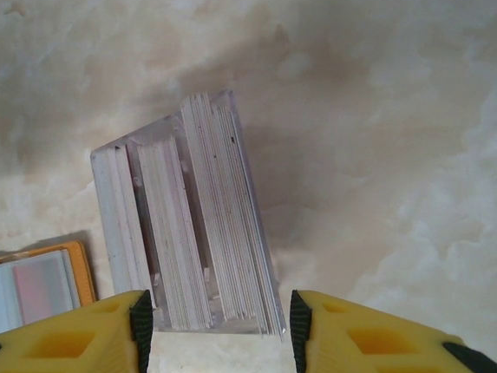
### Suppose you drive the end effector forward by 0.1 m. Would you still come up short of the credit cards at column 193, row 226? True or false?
False.

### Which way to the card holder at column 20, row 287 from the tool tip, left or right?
left

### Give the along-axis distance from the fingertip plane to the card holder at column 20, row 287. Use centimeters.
13.7

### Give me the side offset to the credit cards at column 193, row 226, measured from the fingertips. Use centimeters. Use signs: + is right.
-1.1

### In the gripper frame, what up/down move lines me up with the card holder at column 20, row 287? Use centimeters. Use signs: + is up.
-12.4

